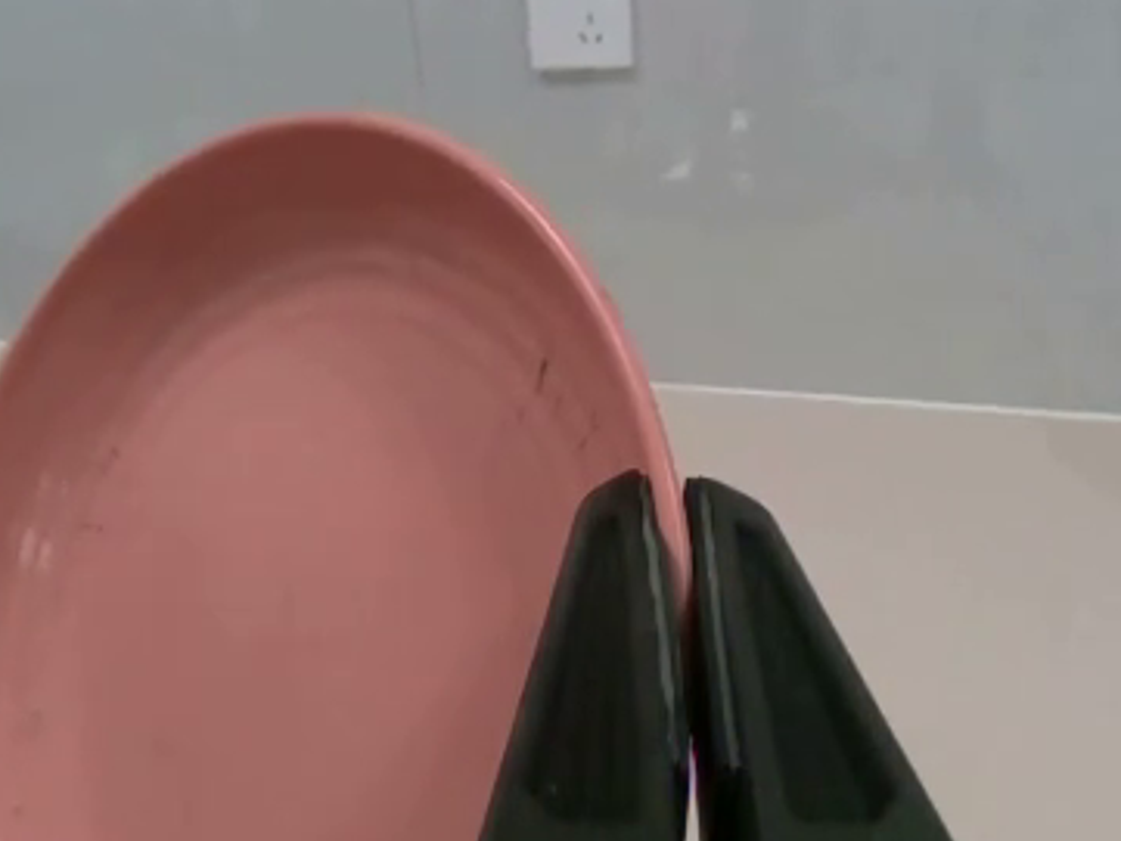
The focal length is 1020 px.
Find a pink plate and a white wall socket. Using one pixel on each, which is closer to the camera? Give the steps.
Pink plate: pixel (321, 401), depth: about 17.1 cm
White wall socket: pixel (576, 32), depth: about 79.5 cm
Compare the depths: 17.1 < 79.5
Answer: pink plate
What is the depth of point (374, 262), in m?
0.16
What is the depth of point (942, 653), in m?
0.64
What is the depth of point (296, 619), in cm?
17.1
